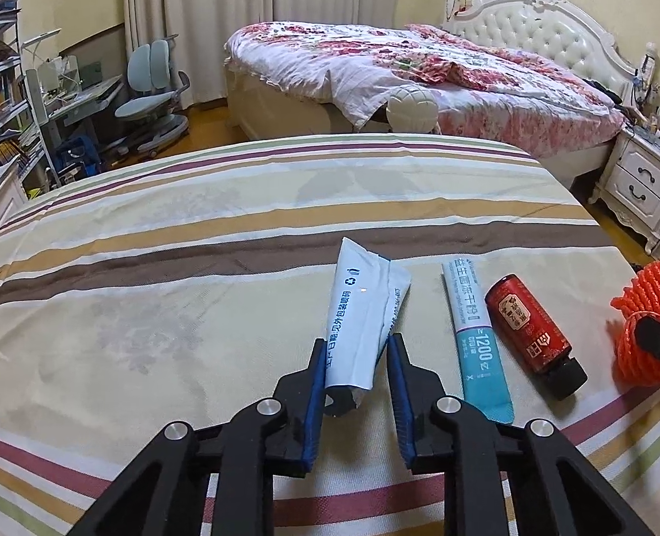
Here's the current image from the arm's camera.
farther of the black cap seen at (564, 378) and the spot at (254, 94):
spot at (254, 94)
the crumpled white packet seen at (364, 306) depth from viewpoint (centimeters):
13
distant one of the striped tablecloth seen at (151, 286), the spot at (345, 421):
striped tablecloth seen at (151, 286)
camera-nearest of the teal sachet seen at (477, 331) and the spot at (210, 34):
teal sachet seen at (477, 331)
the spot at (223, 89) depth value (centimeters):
220
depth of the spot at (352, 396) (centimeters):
11
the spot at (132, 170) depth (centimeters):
29
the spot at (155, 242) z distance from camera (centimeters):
20
